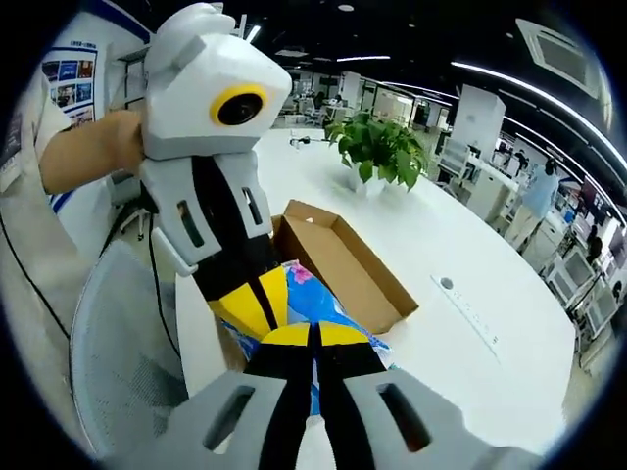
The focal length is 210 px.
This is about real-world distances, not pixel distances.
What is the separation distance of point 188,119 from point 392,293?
41.2 centimetres

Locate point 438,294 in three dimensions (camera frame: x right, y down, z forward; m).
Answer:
(0.295, 0.150, 0.413)

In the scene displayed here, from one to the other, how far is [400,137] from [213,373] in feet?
2.523

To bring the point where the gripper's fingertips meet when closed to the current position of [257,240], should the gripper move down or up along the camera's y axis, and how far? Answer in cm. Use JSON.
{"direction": "up", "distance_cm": 5.0}

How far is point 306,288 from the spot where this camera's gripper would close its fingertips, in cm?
3.8

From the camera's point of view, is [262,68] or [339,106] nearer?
[262,68]

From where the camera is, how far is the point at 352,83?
17.924 ft

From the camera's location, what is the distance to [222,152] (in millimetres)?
113

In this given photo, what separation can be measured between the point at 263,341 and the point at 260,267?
47 millimetres

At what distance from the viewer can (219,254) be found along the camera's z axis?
0.348 feet

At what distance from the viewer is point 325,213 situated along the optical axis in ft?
1.647

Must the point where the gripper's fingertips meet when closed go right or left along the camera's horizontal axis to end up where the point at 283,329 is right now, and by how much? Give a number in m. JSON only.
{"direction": "left", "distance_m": 0.027}

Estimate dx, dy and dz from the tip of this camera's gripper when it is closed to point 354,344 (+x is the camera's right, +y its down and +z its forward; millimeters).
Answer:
(7, -4, -46)

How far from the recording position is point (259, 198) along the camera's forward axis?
0.438 feet

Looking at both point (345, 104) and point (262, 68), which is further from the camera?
point (345, 104)

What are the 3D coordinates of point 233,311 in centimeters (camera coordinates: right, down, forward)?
(-4.5, 4.4, 10.2)

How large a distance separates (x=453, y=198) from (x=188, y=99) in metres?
1.128

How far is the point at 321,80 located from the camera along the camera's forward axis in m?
5.555

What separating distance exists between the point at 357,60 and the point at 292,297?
23.506ft

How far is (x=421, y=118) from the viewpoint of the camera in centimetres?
516.1

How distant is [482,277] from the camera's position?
460mm

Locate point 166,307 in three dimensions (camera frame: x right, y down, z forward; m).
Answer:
(-0.290, 0.150, 0.306)

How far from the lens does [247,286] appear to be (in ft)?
0.362

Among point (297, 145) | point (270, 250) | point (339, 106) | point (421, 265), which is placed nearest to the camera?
point (270, 250)

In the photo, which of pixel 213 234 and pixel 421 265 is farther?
pixel 421 265

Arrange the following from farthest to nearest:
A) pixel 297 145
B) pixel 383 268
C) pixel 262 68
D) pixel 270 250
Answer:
pixel 297 145 > pixel 383 268 > pixel 270 250 > pixel 262 68

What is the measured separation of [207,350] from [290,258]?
24.5 centimetres
